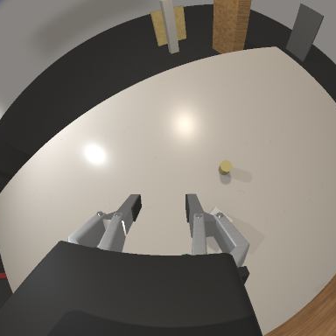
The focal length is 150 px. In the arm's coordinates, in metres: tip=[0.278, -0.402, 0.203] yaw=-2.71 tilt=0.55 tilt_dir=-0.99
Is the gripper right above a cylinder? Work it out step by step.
Cylinder: pixel (225, 167)
Spot straight below the gripper: (177, 207)
Gap right in the image ≈ 0.093 m
Gap up in the image ≈ 0.067 m
Image right, in the arm's axes = (cos(yaw), sin(yaw)) = (cos(-2.71), sin(-2.71)) = (-0.908, -0.418)
Image up, in the arm's axes = (-sin(yaw), cos(yaw)) = (0.418, -0.908)
Move = gap right · image right + gap up · image up = 0.093 · (-0.908, -0.418) + 0.067 · (0.418, -0.908) = (-0.056, -0.100) m
New position = tip + move = (0.278, -0.402) + (-0.056, -0.100) = (0.222, -0.502) m
Length of the move = √((-0.056)² + (-0.100)²) = 0.115 m
Lined up (within 0.02 m)? 0.115 ≥ 0.02, so no
